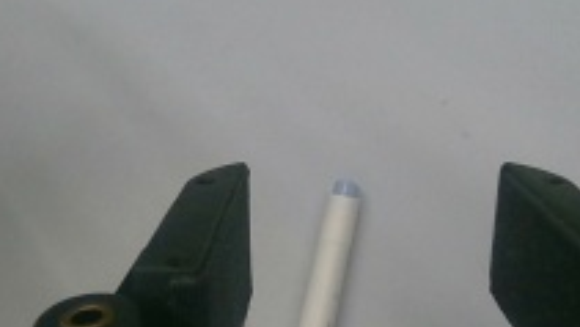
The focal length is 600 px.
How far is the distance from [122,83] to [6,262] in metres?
0.10

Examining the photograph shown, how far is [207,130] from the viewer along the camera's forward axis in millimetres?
277

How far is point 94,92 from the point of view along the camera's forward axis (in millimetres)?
300

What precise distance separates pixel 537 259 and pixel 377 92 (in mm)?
198

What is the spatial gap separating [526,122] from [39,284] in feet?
0.70

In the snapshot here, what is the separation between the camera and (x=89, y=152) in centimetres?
28.0

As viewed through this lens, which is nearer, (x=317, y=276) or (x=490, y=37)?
(x=317, y=276)

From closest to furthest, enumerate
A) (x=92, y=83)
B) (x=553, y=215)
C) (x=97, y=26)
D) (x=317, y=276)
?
(x=553, y=215) → (x=317, y=276) → (x=92, y=83) → (x=97, y=26)

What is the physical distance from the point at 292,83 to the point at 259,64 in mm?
21

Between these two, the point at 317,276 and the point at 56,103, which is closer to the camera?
the point at 317,276

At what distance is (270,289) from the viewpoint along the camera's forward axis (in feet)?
0.76

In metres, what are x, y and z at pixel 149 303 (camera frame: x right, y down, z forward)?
(-0.016, 0.016, 0.070)

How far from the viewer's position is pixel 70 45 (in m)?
0.32

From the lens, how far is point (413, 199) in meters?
0.24

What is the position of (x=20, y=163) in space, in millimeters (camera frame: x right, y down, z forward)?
(-125, 0, 283)

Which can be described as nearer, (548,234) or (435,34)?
(548,234)

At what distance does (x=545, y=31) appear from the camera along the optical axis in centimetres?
27.8

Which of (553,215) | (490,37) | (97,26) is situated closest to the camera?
(553,215)

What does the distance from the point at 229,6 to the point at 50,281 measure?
0.536 feet

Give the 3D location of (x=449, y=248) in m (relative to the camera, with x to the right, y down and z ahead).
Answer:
(0.061, 0.033, 0.227)

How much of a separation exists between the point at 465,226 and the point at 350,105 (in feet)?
0.25

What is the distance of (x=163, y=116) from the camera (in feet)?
0.93

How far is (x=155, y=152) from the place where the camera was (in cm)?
27.4
